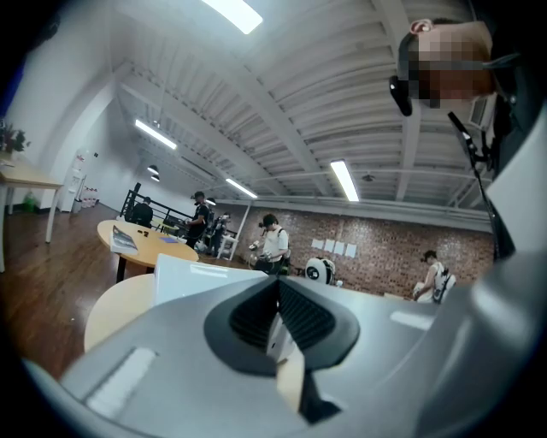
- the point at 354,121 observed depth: 135.0 centimetres
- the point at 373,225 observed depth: 256.3 centimetres
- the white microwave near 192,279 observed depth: 25.3 centimetres
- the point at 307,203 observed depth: 381.3 centimetres
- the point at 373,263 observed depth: 228.0 centimetres
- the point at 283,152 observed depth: 256.5 centimetres
